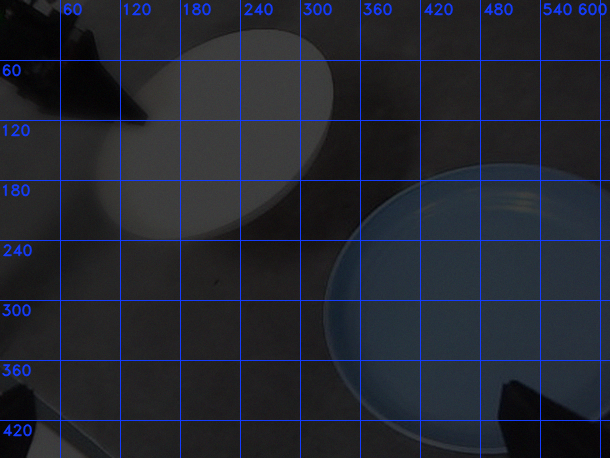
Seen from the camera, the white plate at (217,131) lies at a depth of 50.2 cm.
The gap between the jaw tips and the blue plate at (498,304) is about 31.5 cm.
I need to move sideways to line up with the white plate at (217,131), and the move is 4.0 cm left.
